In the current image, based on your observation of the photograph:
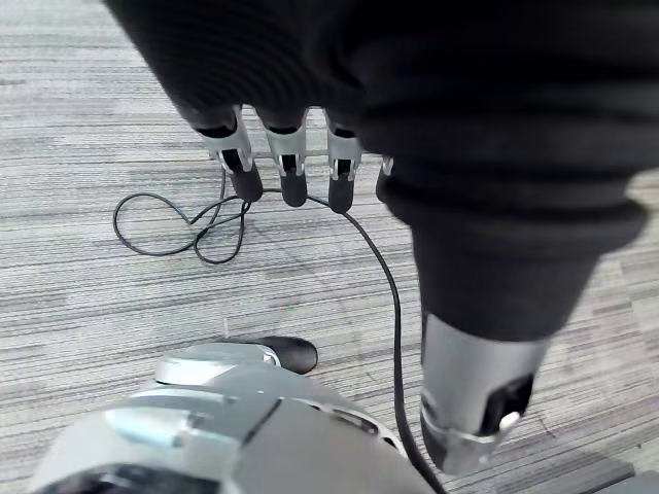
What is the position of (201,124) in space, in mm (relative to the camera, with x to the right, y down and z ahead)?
(-39, -38, 89)

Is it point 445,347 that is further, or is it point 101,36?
point 101,36

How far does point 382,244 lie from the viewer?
2.041 feet

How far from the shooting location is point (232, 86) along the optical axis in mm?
61

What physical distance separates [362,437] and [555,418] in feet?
2.202

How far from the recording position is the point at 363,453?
0.452ft

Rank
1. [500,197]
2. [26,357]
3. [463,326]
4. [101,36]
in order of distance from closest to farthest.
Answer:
[500,197], [463,326], [26,357], [101,36]

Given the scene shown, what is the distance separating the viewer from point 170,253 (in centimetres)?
53.9

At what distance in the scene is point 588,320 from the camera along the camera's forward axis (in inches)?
26.85

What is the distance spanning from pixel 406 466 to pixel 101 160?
657 millimetres

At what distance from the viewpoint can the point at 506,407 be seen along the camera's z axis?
3.73 inches

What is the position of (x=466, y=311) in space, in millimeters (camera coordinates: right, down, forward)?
(26, 11, 62)

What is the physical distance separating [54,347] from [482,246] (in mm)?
642

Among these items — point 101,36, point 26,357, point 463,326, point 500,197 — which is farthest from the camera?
point 101,36

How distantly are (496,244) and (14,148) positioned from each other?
2.503 ft

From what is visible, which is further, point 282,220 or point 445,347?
point 282,220

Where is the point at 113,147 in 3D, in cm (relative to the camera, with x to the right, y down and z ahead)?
(-39.8, -19.7, 55.4)

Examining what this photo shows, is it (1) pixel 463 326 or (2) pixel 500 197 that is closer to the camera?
(2) pixel 500 197

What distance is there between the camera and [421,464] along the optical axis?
0.591 feet

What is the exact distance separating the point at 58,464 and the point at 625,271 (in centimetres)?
99.4

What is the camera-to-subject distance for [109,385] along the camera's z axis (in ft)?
1.587

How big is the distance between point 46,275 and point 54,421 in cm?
22.2

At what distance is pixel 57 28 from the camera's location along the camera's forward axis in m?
0.576
